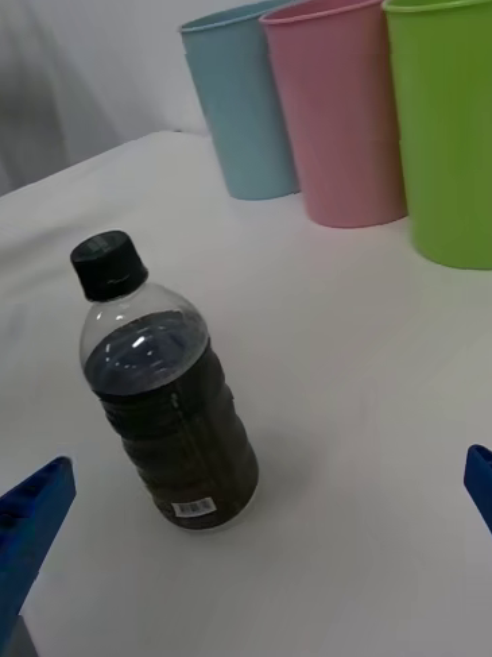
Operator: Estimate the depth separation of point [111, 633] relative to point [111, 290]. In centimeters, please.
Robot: 4.3cm
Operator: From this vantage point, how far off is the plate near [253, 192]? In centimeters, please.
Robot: not in frame
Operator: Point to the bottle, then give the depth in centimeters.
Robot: [165, 387], 26.0cm
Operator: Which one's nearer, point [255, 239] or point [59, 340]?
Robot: point [59, 340]
